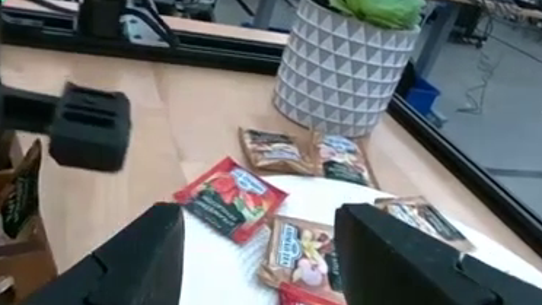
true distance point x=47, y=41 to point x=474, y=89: 366.3 centimetres
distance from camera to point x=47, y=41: 50.0 centimetres
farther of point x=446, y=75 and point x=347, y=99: point x=446, y=75
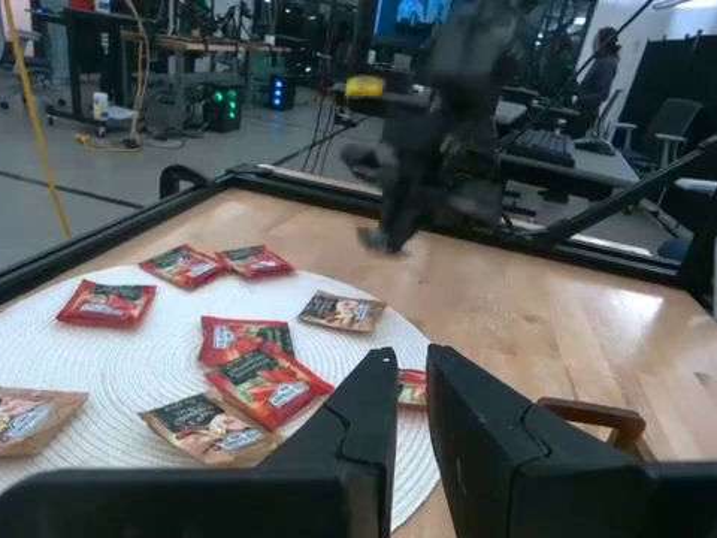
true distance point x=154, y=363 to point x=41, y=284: 17.2 centimetres
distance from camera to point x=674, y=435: 39.0 centimetres
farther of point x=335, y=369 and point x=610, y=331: point x=610, y=331
